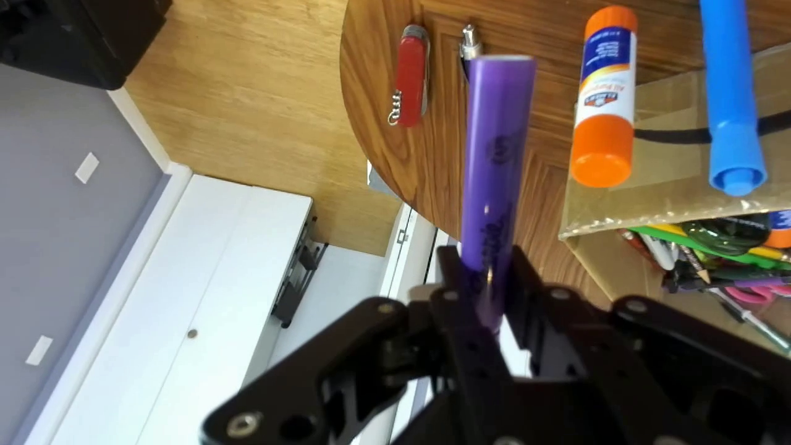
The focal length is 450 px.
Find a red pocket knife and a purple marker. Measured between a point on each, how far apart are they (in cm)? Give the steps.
Red pocket knife: at (411, 81), depth ≈ 31.9 cm
Purple marker: at (500, 148), depth ≈ 12.4 cm
Gap across the image ≈ 8.2 cm
Depth gap = 31.9 - 12.4 = 19.5 cm
Total distance = √(gap across the image² + depth gap²) = √(8.2² + 19.5²) = 21.2 cm
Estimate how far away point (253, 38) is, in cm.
160.2
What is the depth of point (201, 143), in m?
2.339
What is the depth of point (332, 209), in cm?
260.6
